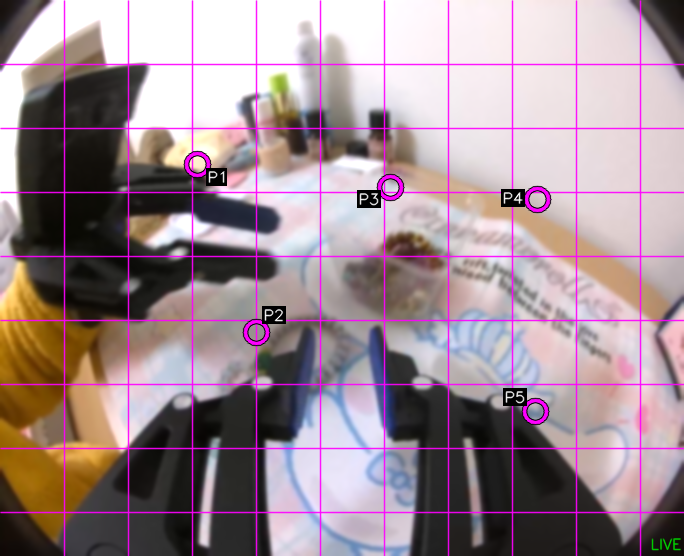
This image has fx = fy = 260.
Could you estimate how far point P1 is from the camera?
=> ~358mm.
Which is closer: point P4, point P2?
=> Point P2.
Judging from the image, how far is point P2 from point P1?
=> ~324mm.
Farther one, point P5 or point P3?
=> Point P3.
